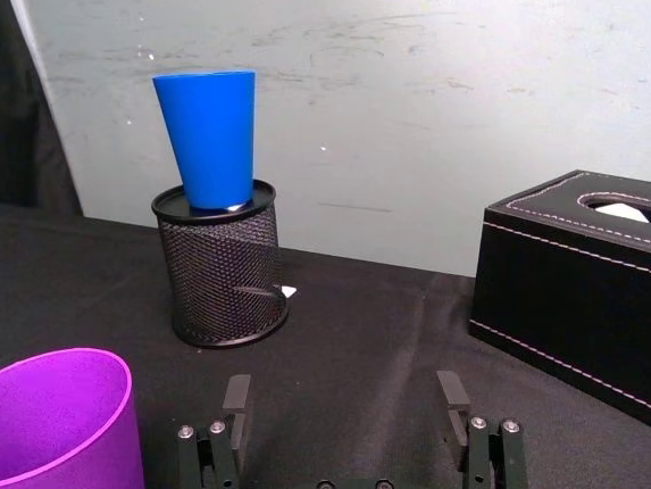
Q1. Of the spot at 398,392 and the spot at 261,286, which sits deeper in the scene?
A1. the spot at 261,286

Q2. Of the spot at 570,445 and the spot at 176,230, which sits deeper in the scene?
A2. the spot at 176,230

Q3. Of the spot at 501,206 and the spot at 391,469, which sits deeper in the scene?
A3. the spot at 501,206

Q4. Give me the range from the camera to the spot at 264,477. Answer in m.
A4. approx. 0.215 meters

